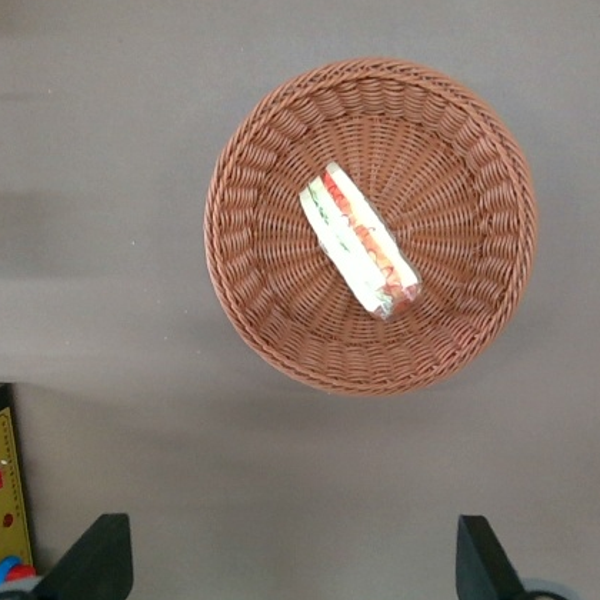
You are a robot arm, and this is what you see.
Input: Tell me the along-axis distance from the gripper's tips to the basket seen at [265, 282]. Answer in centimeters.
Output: 39.8
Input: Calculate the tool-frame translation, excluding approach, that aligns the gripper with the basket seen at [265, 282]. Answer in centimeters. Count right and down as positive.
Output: [-5.9, -5.0]
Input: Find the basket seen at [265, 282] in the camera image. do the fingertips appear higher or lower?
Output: lower
